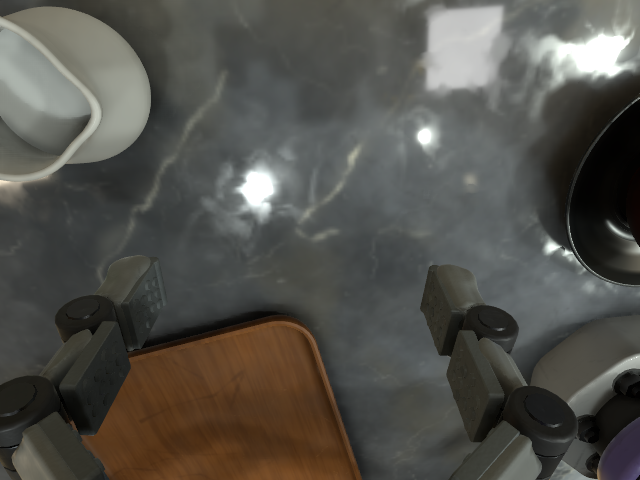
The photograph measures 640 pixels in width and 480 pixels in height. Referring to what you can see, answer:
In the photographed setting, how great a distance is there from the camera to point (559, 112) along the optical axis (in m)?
0.27

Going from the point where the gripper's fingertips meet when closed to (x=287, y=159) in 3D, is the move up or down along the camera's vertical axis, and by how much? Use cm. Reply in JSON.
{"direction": "up", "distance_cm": 6.7}

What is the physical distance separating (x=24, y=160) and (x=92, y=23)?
7.2cm

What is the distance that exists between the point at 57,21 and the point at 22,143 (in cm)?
6.2

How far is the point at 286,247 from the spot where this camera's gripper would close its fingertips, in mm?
171

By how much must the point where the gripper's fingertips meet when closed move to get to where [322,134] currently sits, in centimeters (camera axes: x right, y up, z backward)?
(1.0, 8.2, -13.7)

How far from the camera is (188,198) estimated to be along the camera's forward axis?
27.9 cm

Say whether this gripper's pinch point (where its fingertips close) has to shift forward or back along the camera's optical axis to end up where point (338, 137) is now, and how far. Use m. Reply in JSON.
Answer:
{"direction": "forward", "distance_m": 0.139}

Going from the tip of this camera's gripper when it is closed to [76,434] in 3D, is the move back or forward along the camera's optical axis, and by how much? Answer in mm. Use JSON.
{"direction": "back", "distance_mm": 54}

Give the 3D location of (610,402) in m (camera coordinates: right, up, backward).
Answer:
(0.228, -0.128, -0.321)

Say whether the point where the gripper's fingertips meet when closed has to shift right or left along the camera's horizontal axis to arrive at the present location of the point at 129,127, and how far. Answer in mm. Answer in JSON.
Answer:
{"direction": "left", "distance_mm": 89}

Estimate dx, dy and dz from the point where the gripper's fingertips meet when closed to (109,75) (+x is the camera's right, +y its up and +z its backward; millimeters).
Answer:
(-88, 88, -56)

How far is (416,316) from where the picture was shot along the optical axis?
1.092 feet

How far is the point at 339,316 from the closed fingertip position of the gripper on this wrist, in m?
0.21

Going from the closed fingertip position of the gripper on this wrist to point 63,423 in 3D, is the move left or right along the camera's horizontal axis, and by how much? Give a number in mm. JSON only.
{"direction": "left", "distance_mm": 40}

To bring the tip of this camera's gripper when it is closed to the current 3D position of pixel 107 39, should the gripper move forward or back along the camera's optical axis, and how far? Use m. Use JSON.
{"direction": "forward", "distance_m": 0.063}

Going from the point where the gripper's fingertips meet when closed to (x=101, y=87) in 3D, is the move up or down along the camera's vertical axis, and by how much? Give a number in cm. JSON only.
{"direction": "up", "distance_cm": 8.0}

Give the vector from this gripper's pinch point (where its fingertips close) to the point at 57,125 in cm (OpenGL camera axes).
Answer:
(-12.4, 7.1, -7.5)

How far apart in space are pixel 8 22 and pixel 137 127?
74mm

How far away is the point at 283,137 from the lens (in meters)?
0.27
